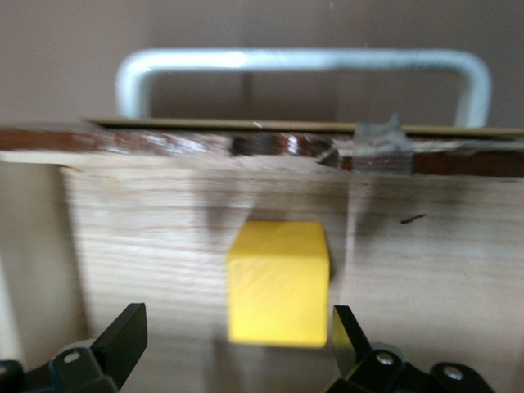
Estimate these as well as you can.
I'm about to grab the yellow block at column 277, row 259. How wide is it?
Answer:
About 4.8 cm
